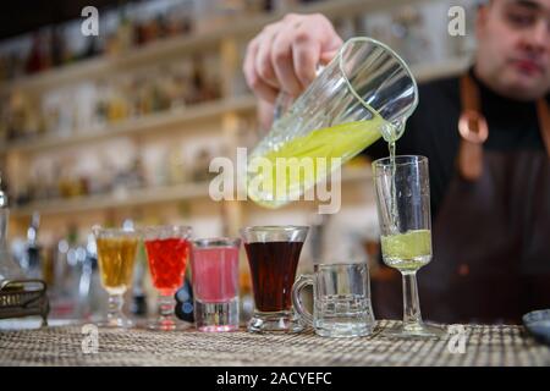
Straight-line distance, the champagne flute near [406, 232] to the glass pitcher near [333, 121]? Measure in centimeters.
12.0 cm
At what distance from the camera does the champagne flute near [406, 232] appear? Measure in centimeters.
70.2 cm
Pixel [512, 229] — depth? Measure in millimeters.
1135 mm
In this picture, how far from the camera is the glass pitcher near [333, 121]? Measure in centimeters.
76.1 cm
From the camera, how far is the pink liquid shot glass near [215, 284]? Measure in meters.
0.759 m
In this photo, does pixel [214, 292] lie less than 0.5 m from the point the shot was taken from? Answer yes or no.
no
